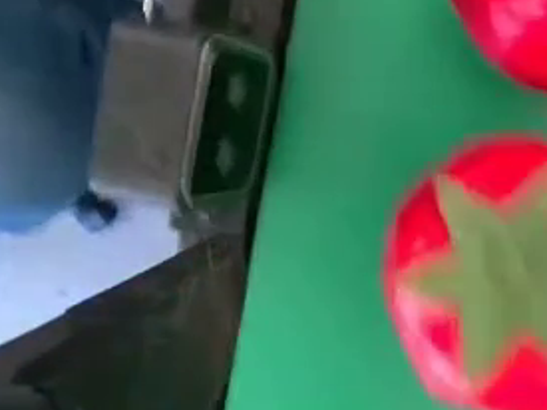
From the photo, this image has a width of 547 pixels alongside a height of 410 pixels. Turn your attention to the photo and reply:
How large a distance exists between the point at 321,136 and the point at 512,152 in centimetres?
7.6

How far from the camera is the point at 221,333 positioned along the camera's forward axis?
0.100 metres

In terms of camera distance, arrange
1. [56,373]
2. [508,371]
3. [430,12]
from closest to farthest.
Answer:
[56,373]
[508,371]
[430,12]

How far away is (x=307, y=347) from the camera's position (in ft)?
0.762

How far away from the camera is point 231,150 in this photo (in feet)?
0.626

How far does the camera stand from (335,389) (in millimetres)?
233

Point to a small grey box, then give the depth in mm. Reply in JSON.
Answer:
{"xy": [193, 122], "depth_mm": 167}

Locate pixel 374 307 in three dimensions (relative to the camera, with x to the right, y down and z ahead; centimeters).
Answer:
(3.5, 3.5, 22.3)

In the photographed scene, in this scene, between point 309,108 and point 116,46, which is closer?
point 116,46

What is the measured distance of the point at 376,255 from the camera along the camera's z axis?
219 millimetres

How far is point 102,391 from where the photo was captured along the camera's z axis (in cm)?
7.1

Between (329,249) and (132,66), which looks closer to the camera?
(132,66)

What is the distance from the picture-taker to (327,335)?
230 millimetres

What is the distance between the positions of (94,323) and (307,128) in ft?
0.486

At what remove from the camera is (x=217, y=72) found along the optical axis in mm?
170

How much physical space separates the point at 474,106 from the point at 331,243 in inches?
2.62

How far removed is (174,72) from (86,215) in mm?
103

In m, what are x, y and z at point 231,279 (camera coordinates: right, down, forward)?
(-0.006, 0.011, 0.103)
